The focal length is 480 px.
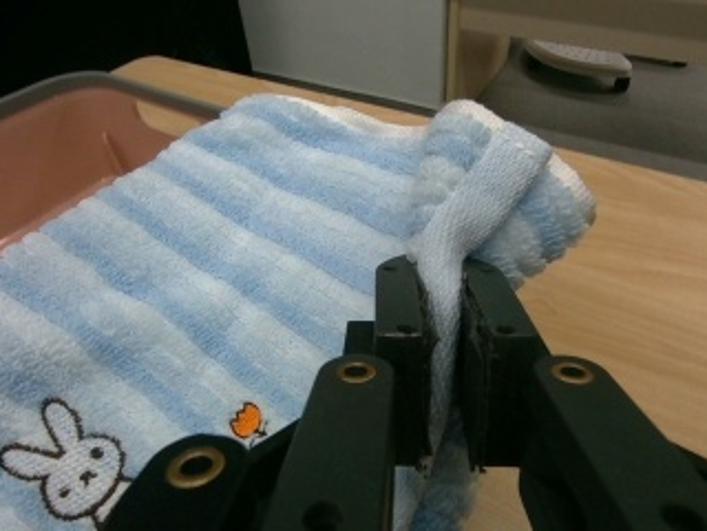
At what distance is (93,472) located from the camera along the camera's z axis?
3.92 inches

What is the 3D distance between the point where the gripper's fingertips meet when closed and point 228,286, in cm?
5.9

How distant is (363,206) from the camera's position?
0.16 meters

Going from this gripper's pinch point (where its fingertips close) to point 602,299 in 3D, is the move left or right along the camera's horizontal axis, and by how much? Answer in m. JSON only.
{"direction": "right", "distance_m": 0.139}

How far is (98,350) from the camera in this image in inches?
4.47

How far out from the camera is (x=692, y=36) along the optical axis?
41.11 inches

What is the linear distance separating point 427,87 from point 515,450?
1.52 meters

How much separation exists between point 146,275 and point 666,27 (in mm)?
1339

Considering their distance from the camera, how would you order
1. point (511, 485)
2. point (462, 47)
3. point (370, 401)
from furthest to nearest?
point (462, 47) > point (511, 485) > point (370, 401)

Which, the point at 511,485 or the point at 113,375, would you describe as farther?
the point at 511,485

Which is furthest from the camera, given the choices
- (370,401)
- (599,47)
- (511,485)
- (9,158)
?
(599,47)

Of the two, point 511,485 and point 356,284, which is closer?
point 356,284

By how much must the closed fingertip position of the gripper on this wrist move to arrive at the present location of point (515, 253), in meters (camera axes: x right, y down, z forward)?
(0.025, -0.010, 0.012)

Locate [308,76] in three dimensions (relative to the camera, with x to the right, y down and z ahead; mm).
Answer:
(-152, -647, 1658)

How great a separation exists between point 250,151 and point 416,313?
115 mm

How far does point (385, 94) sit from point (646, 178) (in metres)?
1.29

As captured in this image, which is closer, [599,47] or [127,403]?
[127,403]

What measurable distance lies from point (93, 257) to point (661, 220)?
1.177 feet

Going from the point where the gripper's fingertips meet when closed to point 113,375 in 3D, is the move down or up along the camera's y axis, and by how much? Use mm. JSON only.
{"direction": "down", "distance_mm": 18}

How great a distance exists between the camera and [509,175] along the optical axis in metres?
0.11

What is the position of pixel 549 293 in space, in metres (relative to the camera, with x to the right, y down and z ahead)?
(0.125, 0.018, 0.298)

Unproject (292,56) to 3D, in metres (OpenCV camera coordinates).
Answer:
(-0.201, -0.701, 1.626)

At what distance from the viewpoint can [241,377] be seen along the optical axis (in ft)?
0.38

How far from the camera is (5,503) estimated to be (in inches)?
3.76

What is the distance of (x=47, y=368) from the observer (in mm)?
106

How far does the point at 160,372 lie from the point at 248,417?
0.083ft

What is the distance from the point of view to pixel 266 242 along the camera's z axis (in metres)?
0.15
